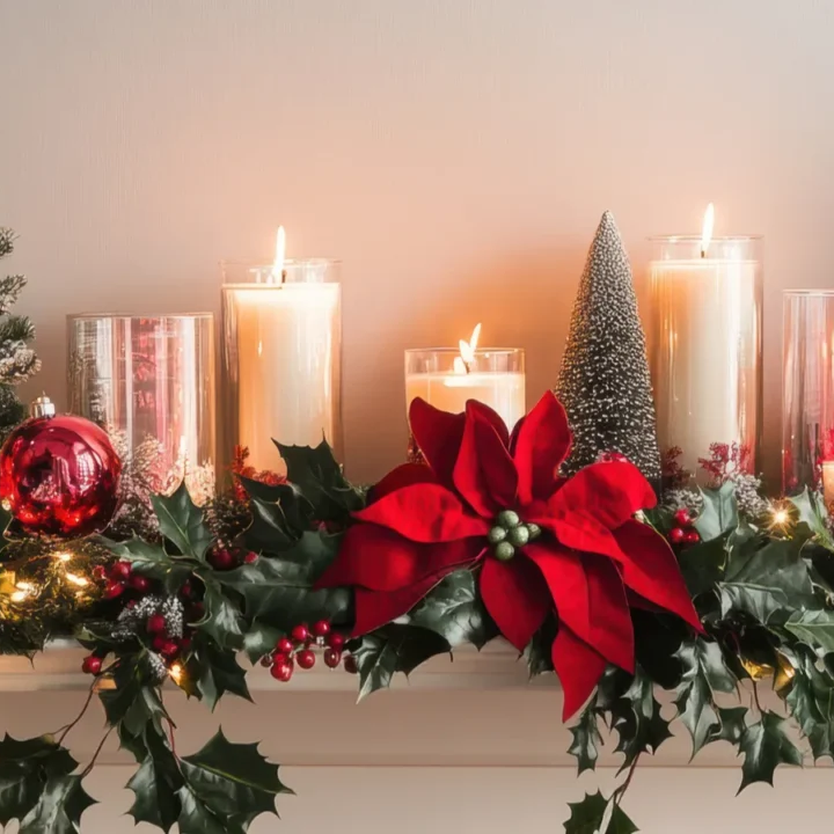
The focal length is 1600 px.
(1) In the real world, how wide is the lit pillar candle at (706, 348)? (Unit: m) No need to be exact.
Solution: 0.07 metres
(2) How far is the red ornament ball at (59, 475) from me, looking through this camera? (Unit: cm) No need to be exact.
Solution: 98 centimetres
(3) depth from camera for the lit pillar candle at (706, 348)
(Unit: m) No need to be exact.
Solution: 1.10 metres
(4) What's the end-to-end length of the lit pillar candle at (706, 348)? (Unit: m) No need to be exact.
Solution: 0.19 metres
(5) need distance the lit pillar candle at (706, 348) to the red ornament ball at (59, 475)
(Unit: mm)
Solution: 439 millimetres
